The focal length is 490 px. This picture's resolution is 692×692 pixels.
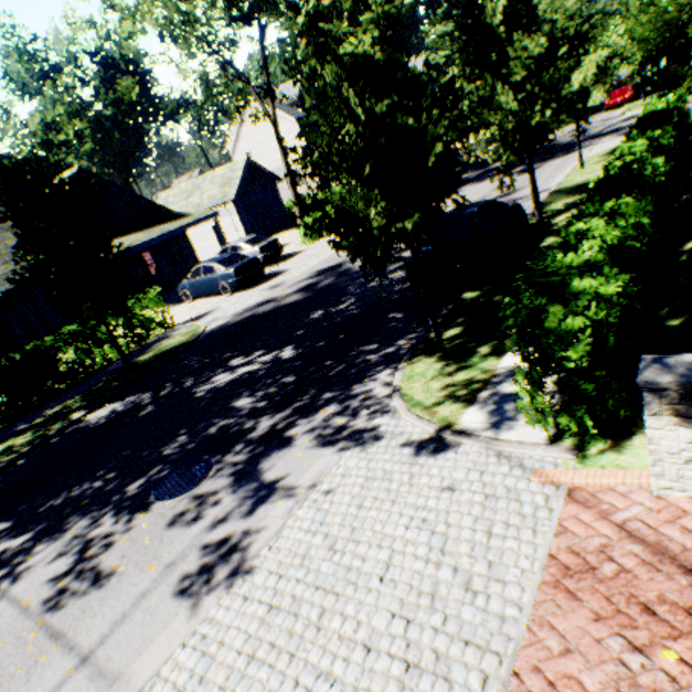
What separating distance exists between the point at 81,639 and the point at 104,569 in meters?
1.17

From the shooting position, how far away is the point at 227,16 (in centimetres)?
2188

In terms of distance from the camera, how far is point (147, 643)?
5225mm

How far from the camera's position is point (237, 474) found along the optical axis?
25.7ft

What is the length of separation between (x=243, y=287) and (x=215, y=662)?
1906 centimetres

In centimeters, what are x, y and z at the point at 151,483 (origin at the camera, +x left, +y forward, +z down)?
(347, 849, 247)

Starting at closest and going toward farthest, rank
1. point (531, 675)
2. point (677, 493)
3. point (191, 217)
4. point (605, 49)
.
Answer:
point (531, 675)
point (677, 493)
point (605, 49)
point (191, 217)

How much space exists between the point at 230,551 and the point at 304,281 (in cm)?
1406

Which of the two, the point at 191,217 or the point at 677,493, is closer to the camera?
the point at 677,493

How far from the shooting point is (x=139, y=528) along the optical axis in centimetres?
735

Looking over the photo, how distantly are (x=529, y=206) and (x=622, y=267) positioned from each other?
12623mm

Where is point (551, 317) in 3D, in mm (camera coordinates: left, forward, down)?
(-2188, 5303, -291)

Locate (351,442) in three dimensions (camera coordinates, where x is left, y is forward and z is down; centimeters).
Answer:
(-7, 761, 153)

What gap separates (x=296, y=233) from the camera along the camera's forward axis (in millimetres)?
33491

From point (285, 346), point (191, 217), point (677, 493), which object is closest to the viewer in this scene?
point (677, 493)

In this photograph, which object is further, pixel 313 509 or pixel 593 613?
pixel 313 509

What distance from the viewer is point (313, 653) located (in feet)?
14.6

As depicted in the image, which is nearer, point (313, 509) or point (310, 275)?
point (313, 509)

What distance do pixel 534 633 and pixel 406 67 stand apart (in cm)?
780

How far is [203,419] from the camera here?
405 inches

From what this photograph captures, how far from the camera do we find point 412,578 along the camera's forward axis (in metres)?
4.89

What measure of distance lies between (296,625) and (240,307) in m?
15.2

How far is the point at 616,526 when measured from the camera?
4.65 meters
